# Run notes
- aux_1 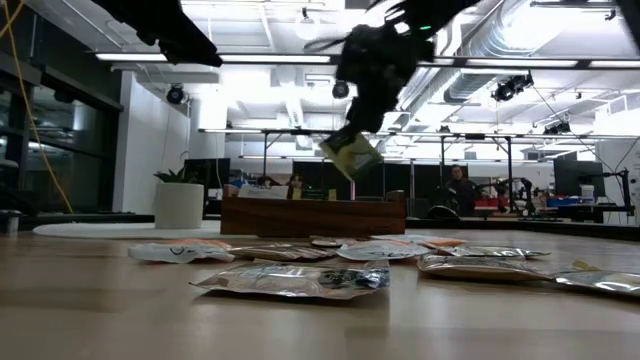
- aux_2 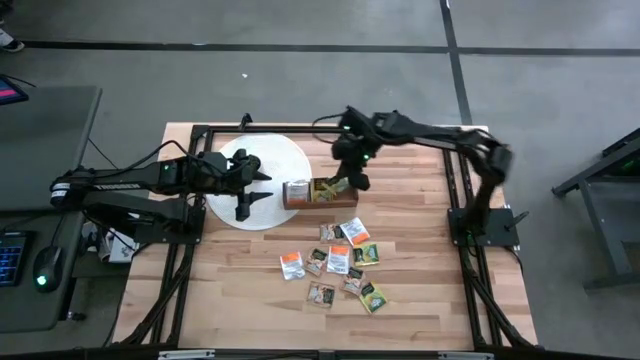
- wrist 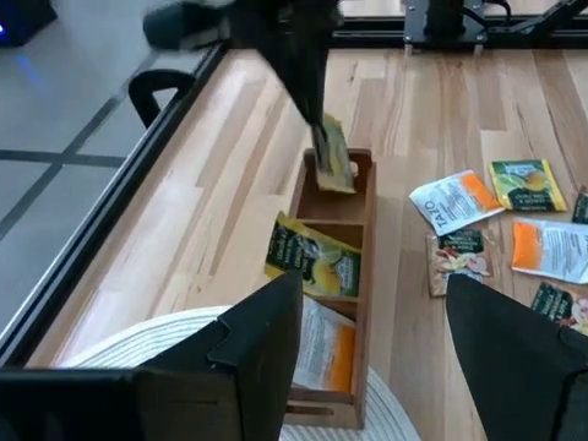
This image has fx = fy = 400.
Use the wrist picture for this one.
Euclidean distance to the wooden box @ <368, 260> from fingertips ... 23.5 cm
